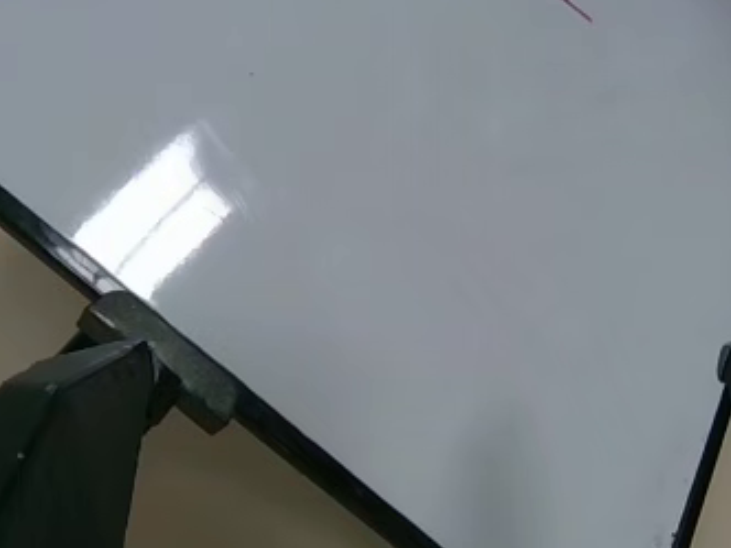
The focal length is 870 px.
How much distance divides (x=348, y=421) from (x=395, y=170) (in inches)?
2.33

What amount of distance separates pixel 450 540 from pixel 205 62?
0.354ft

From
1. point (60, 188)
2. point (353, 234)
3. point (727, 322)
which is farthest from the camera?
point (727, 322)

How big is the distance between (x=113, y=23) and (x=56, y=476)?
0.12m

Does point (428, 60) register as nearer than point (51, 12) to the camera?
No

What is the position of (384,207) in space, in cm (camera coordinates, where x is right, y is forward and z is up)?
(0.4, 18.9, 1.4)

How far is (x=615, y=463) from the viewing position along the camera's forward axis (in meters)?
0.19

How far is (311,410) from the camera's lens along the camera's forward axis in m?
0.16

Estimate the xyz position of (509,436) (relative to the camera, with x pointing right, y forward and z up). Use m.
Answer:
(0.030, 0.183, -0.035)

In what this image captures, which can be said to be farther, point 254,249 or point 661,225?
point 661,225

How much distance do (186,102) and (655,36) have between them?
15.4 cm

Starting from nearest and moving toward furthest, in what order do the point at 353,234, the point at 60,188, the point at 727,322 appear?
the point at 60,188 → the point at 353,234 → the point at 727,322

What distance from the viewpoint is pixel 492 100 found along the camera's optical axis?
0.22 m

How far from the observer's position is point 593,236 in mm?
217

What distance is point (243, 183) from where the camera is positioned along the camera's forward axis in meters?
0.17

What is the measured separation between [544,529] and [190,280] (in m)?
0.09

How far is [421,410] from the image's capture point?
17.5cm

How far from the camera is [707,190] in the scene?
0.800 feet

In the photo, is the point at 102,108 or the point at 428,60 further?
the point at 428,60

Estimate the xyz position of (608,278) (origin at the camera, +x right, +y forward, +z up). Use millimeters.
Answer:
(60, 214, -1)

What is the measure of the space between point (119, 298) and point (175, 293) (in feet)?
0.04

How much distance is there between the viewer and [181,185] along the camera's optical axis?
0.547 ft

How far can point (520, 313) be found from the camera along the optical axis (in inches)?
7.75
